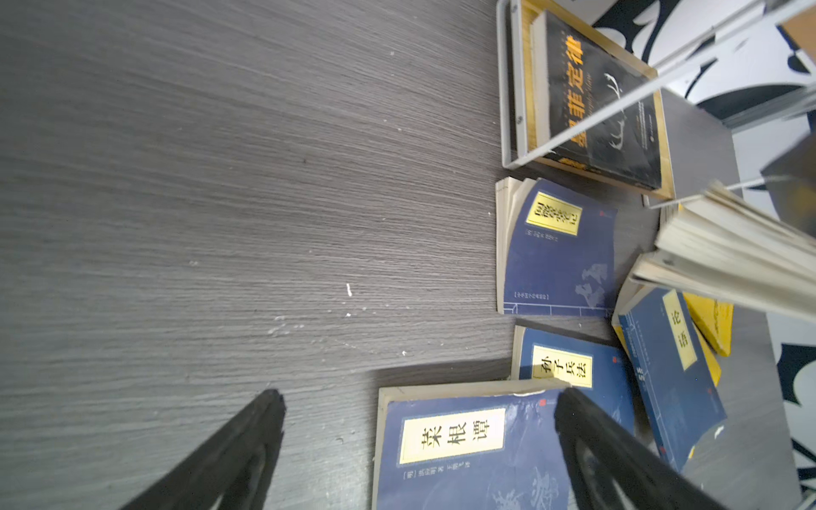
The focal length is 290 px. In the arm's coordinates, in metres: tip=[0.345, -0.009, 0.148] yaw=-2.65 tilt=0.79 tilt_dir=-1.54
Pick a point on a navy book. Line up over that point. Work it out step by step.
Navy book: pixel (556, 252)
Spot straight below the gripper: (340, 356)
Gap right in the image ≈ 0.225 m
Gap up in the image ≈ 0.090 m
Image right, in the arm's axes = (cos(yaw), sin(yaw)) = (cos(-2.65), sin(-2.65)) = (-0.882, -0.472)
Image up, in the arm's axes = (-sin(yaw), cos(yaw)) = (0.472, -0.882)
Move = gap right · image right + gap up · image up = 0.225 · (-0.882, -0.472) + 0.090 · (0.472, -0.882) = (-0.156, -0.186) m
Goal = tip + move = (0.345, -0.009) + (-0.156, -0.186) = (0.189, -0.195) m
Distance to move = √((-0.156)² + (-0.186)²) = 0.243 m
Already lined up (within 0.02 m)? 0.243 ≥ 0.02, so no
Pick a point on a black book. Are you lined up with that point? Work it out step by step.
Black book: pixel (592, 101)
Spot straight below the gripper: (340, 356)
Gap right in the image ≈ 0.252 m
Gap up in the image ≈ 0.245 m
Image right, in the arm's axes = (cos(yaw), sin(yaw)) = (cos(-2.65), sin(-2.65)) = (-0.882, -0.472)
Image up, in the arm's axes = (-sin(yaw), cos(yaw)) = (0.472, -0.882)
Move = gap right · image right + gap up · image up = 0.252 · (-0.882, -0.472) + 0.245 · (0.472, -0.882) = (-0.107, -0.335) m
Goal = tip + move = (0.345, -0.009) + (-0.107, -0.335) = (0.238, -0.344) m
Distance to move = √((-0.107)² + (-0.335)²) = 0.352 m
Lined up (within 0.02 m)? 0.352 ≥ 0.02, so no
